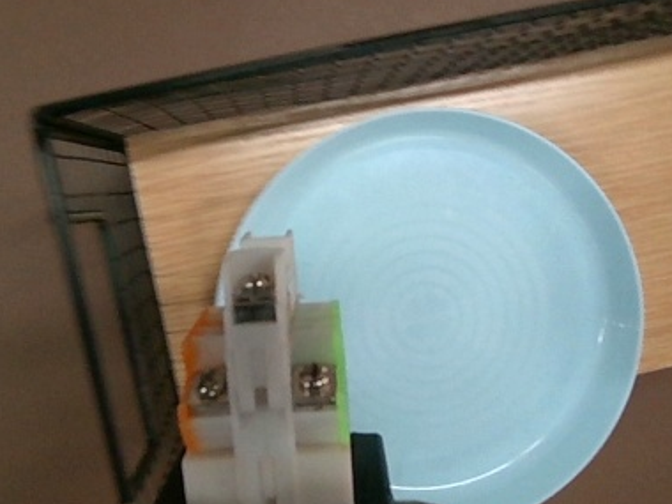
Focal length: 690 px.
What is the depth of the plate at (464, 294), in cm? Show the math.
True size ≈ 17.8 cm
Opposite edges: (361, 124), (580, 471)
Size in pixels = sqrt((580 - 361)^2 + (471 - 124)^2) = 410 px
Depth = focal length * true size / size in pixels = 690 * 17.8 / 410 = 30.0 cm
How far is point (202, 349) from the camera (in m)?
0.129
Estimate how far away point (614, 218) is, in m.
0.291
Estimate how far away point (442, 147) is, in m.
0.299
